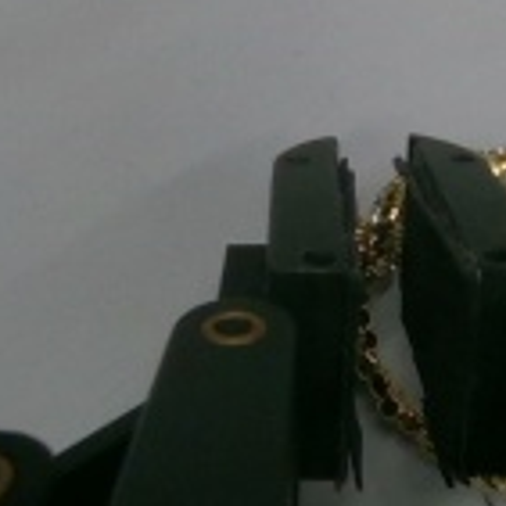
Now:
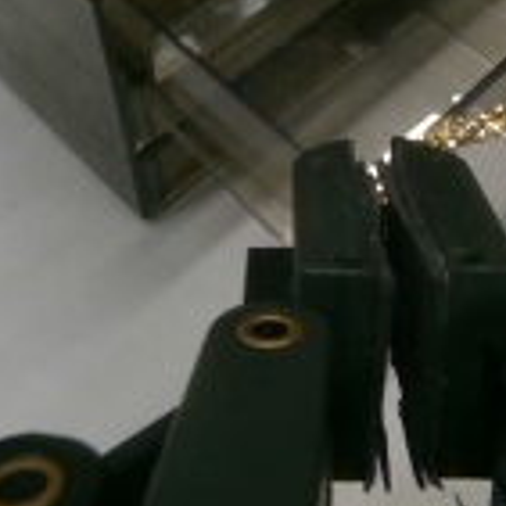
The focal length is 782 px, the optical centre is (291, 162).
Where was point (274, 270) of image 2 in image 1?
on the gripper
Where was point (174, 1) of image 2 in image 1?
out of view
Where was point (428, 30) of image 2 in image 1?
out of view
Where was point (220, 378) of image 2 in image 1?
on the gripper
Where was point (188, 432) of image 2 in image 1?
on the gripper
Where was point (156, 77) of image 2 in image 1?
out of view
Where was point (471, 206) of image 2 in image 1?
on the gripper
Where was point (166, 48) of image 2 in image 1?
out of view
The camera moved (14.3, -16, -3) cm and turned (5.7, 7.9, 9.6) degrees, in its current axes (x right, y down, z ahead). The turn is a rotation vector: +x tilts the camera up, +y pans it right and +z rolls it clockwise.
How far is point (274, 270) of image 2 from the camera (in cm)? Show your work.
Match in image 1: it moves with the camera, so can't triangulate
Depth by eye: about 9.1 cm
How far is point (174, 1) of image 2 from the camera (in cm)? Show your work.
Match in image 1: out of view, so can't triangulate
Depth by eye: about 18.9 cm
